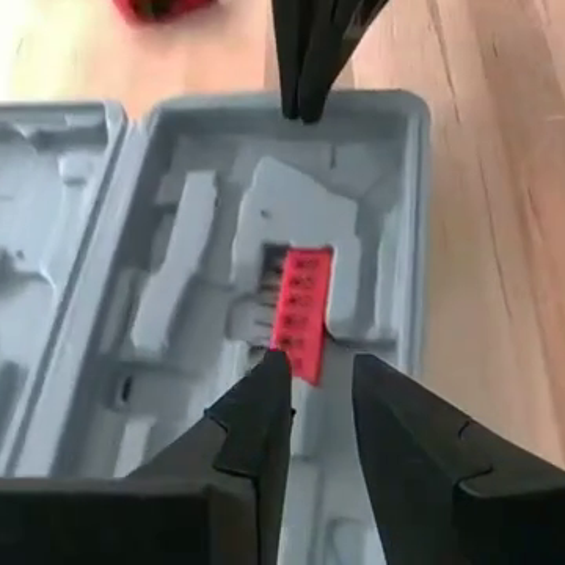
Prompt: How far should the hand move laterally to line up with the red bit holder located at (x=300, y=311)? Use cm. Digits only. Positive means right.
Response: -0.3

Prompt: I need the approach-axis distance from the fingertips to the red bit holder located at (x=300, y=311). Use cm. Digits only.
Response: 6.5

